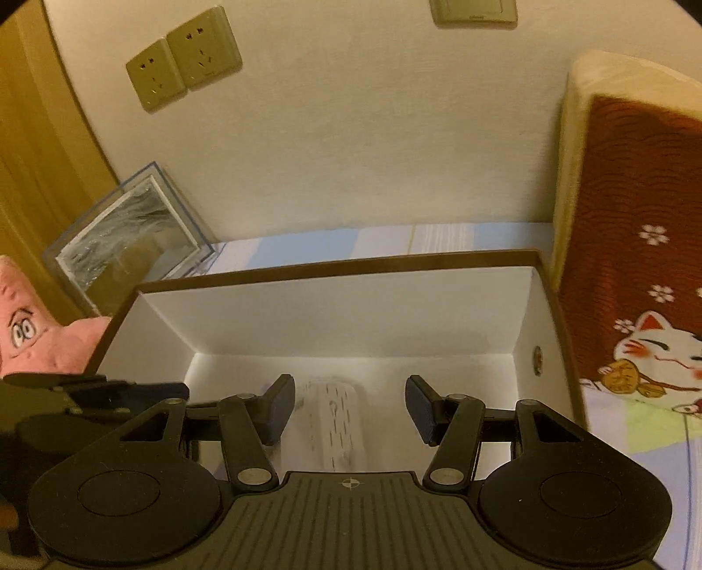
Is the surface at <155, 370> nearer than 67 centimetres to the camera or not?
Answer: Yes
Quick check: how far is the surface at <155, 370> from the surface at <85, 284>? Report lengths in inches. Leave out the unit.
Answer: 8.2
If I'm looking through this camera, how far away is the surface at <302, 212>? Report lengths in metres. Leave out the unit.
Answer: 0.435
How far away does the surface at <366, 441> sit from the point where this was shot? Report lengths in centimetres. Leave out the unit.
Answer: 24.4
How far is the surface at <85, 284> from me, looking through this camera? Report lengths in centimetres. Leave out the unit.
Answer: 35.2
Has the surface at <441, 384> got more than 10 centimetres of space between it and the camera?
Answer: Yes
